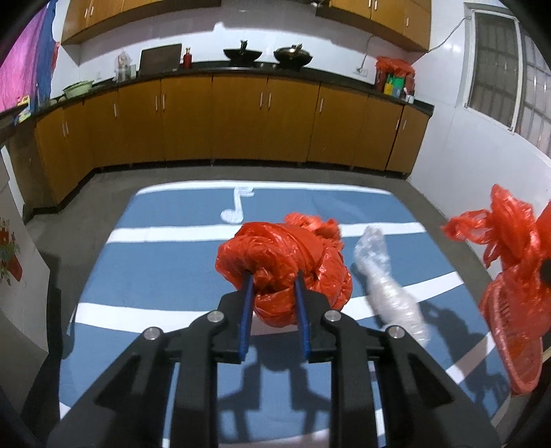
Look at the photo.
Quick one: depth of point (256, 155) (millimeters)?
Around 1550 millimeters.
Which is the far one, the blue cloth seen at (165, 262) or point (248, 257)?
The blue cloth seen at (165, 262) is deeper.
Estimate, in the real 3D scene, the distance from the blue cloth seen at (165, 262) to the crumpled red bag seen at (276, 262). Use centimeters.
Roughly 17.8 centimeters.
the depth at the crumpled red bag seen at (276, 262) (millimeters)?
Roughly 111 millimeters from the viewpoint.
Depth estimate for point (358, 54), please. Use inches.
It's roughly 57.7 inches from the lens.
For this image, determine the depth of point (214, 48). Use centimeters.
Estimated at 132.7 centimeters.
